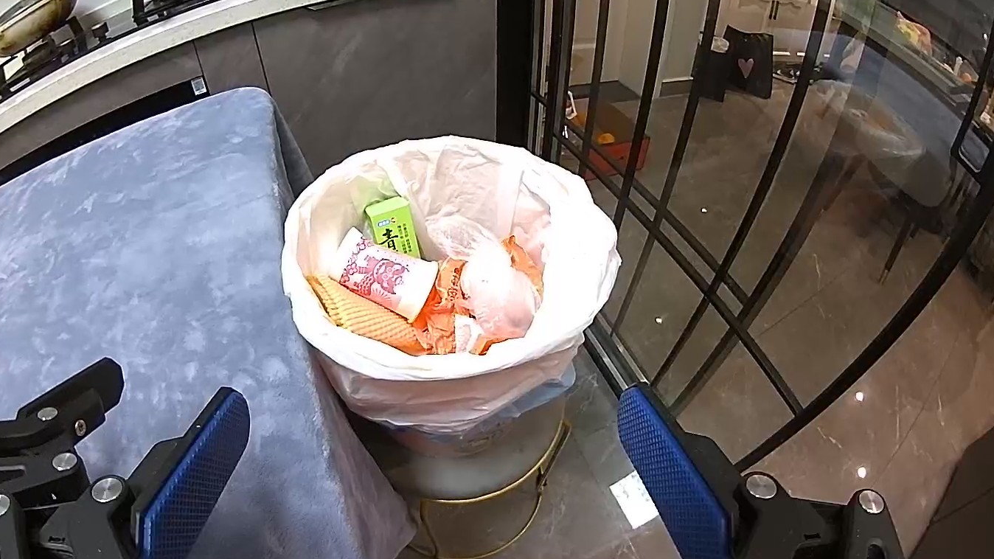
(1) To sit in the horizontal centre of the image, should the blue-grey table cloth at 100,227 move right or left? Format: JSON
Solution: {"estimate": "right"}
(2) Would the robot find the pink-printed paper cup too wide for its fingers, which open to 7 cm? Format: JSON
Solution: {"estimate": false}
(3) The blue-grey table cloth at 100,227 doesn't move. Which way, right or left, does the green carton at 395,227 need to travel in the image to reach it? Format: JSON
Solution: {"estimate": "left"}
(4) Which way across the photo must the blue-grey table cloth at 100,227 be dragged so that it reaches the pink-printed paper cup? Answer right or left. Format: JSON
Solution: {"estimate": "right"}
